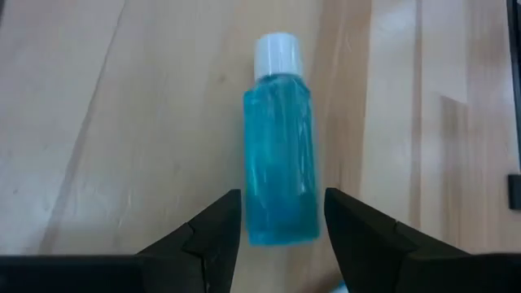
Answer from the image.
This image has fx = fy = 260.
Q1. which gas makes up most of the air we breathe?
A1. nitrogen

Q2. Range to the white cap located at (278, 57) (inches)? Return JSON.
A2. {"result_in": 4.4}

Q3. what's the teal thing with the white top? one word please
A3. bottle

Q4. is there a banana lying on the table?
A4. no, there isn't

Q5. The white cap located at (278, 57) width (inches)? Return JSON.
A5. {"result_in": 0.8}

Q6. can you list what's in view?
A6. a teal bottle with a white top on a pale wooden surface, two black gripper fingers, part of something light blue at the bottom edge, and something dark at the right edge.

